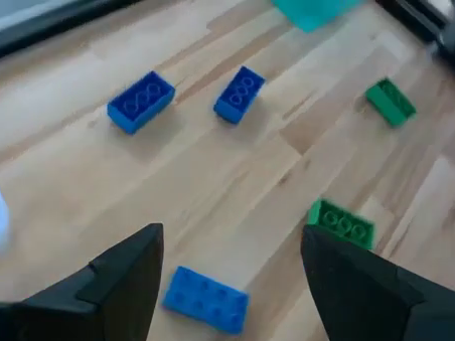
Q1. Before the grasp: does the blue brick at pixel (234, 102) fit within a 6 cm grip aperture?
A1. yes

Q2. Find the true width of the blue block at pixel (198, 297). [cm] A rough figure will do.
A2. Maybe 3 cm.

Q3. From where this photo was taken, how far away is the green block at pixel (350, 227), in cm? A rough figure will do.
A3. 32 cm, roughly.

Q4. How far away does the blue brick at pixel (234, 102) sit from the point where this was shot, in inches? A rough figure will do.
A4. 14 in or so.

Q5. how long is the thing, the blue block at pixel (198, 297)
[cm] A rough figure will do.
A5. Maybe 6 cm.

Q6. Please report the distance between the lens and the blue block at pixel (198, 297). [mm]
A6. It's 258 mm away.

